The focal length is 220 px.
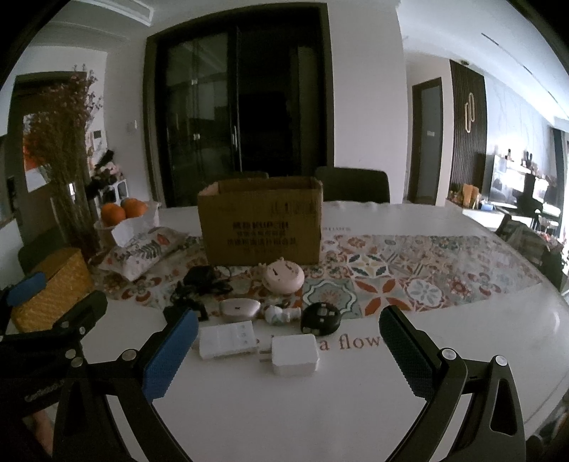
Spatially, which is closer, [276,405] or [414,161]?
[276,405]

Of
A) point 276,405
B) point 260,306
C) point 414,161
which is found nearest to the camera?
point 276,405

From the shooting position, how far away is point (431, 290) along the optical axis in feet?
1.106

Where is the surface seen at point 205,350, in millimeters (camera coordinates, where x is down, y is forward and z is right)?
(132, 238, -103)

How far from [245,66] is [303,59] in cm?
47.1

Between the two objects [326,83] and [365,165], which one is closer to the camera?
[326,83]

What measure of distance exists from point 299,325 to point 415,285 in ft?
0.765

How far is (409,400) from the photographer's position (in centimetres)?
17.3

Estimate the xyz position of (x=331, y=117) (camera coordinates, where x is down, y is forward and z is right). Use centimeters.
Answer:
(-90.0, 133.8, 31.3)

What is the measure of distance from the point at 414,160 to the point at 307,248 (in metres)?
3.729

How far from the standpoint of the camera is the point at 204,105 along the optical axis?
1.415 meters

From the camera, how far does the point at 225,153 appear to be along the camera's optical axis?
1.606m

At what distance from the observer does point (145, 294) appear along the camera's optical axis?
0.353 meters

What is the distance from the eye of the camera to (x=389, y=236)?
1.773 ft

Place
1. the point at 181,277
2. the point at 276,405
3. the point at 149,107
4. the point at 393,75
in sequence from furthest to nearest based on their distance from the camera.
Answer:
the point at 149,107 > the point at 393,75 > the point at 181,277 > the point at 276,405

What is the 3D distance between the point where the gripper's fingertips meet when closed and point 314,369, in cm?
14.9

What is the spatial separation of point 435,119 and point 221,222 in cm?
353.6

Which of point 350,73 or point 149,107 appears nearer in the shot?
point 350,73

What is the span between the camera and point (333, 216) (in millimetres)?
672

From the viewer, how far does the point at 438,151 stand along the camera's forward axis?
8.054 ft

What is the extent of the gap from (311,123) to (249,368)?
1772mm

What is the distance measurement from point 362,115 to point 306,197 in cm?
138.2

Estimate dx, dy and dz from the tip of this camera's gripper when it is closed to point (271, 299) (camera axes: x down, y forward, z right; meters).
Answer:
(0.052, 0.219, -0.028)

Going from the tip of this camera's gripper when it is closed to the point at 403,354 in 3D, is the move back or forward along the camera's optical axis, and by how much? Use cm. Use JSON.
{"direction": "back", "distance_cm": 5.2}

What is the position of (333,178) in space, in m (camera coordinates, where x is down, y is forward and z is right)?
(-0.303, 0.966, 0.209)

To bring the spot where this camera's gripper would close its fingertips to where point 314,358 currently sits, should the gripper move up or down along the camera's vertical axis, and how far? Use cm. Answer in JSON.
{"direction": "down", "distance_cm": 9.2}

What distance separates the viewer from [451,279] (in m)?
0.359
